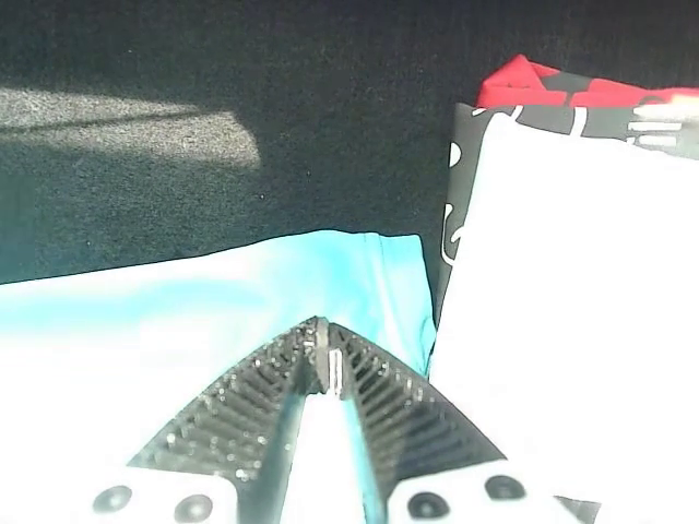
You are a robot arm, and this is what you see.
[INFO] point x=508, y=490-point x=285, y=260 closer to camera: Point x=508, y=490
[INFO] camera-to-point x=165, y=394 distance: 24.0 centimetres
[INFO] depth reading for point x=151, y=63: 23.3 centimetres
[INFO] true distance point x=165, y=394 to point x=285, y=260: 8.7 centimetres
